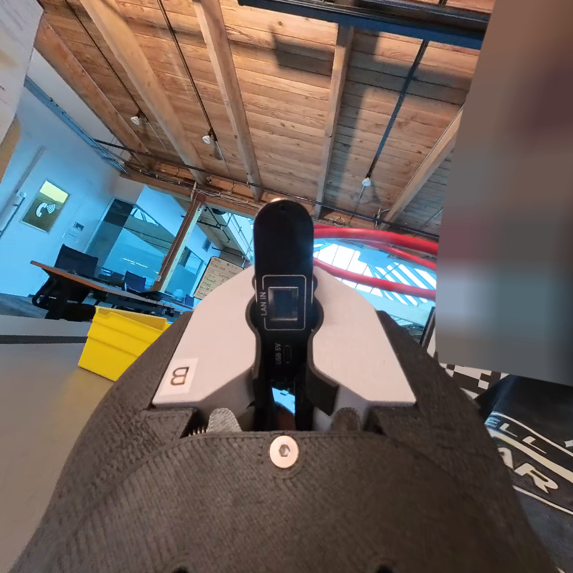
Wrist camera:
**How much further from the camera does the spot at pixel (x=415, y=112) appear to be than the spot at pixel (x=518, y=493)?
[A] 228.2 cm
[B] 134.0 cm**
A

**Let me know the depth of the spot at pixel (x=74, y=248).
[A] 477.2 cm
[B] 235.1 cm
[C] 334.9 cm
[D] 679.9 cm**
A

**What's the distance to the spot at pixel (x=181, y=48) from the camera position?
[A] 2013.3 cm
[B] 268.0 cm
[C] 524.8 cm
[D] 1027.9 cm**
B

